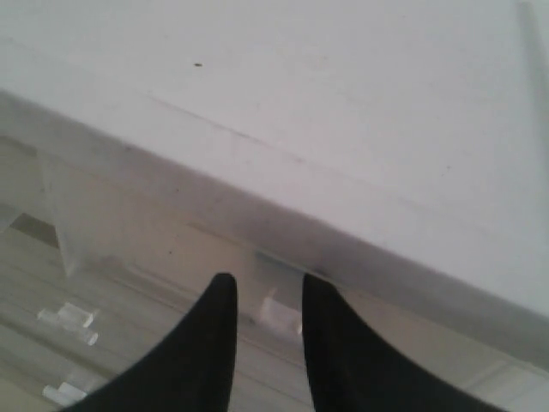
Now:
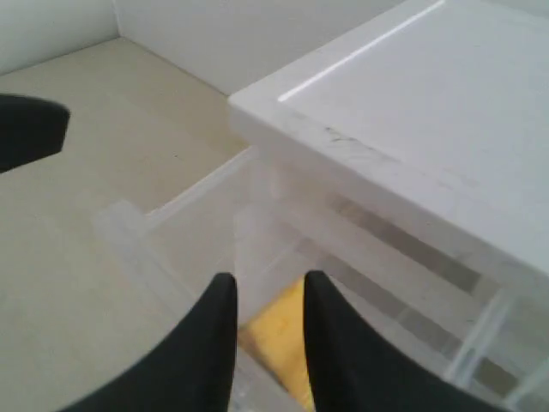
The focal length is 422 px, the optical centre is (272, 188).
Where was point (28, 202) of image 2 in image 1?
out of view
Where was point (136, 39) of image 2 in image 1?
out of view
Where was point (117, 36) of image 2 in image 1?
out of view
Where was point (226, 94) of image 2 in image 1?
out of view
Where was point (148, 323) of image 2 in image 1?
out of view
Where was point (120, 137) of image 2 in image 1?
out of view
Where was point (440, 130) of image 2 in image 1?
out of view
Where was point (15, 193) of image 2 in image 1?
out of view
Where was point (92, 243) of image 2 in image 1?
out of view
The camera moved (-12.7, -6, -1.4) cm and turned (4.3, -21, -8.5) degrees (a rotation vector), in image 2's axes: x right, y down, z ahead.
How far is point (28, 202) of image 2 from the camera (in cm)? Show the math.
Match in image 1: out of view, so can't triangulate
Depth by eye ≈ 46.6 cm
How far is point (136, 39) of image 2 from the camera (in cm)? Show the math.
Match in image 1: out of view, so can't triangulate
Depth by eye ≈ 73.3 cm
